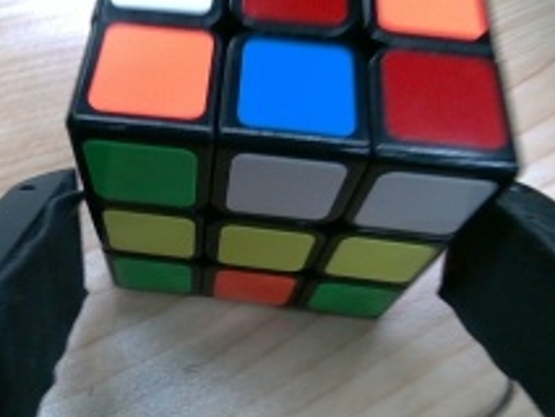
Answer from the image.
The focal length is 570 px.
From where the picture was taken, the puzzle cube at x=295, y=108 is about 64 millimeters away.
As for the surface at x=235, y=373 and the surface at x=462, y=168, the farther away is the surface at x=235, y=373.
Between the surface at x=45, y=14 and the surface at x=478, y=100, the one lying at greater depth is the surface at x=45, y=14.
In this image, the depth of the surface at x=308, y=50 is roughly 69 millimeters.
